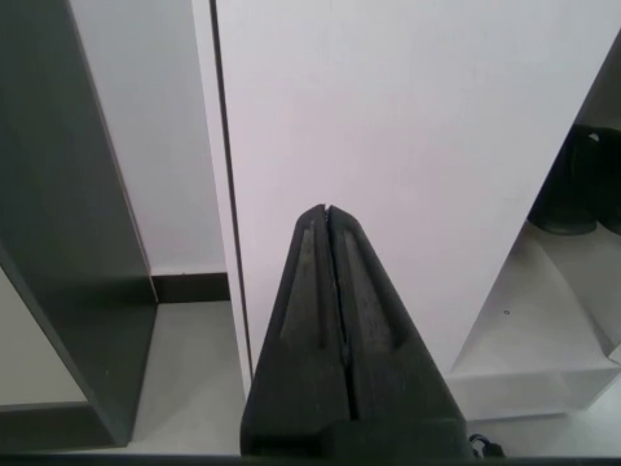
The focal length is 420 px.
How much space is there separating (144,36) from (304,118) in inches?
11.07

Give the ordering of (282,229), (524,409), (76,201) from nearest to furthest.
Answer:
(282,229) < (76,201) < (524,409)

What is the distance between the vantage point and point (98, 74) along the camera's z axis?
450 millimetres

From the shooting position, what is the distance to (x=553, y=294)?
54.9 cm

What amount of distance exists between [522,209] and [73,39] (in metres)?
0.441

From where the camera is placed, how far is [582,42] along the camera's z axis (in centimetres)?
24.1

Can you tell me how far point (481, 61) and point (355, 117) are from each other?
0.076 meters

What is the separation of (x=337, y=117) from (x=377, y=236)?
104 mm

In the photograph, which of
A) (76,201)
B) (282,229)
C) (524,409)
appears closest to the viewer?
(282,229)

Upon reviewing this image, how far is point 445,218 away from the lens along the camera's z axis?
0.315 m

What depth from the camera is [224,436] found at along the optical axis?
52.0 cm

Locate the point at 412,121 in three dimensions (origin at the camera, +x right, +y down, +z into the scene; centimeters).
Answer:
(6.2, -6.8, 26.1)

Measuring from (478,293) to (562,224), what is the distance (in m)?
0.092

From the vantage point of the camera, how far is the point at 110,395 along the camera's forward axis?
1.512 ft

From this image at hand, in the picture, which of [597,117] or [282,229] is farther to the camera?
[597,117]

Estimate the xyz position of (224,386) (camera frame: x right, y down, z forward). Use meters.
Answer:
(-0.118, 0.210, 0.570)

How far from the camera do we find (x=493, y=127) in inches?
10.62

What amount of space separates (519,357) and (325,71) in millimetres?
414

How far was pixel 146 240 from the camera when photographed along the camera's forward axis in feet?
1.957

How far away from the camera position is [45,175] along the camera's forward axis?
353 millimetres

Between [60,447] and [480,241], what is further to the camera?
[60,447]

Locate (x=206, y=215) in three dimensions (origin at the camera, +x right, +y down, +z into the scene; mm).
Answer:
(-144, -24, 579)

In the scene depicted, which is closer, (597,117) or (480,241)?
(480,241)
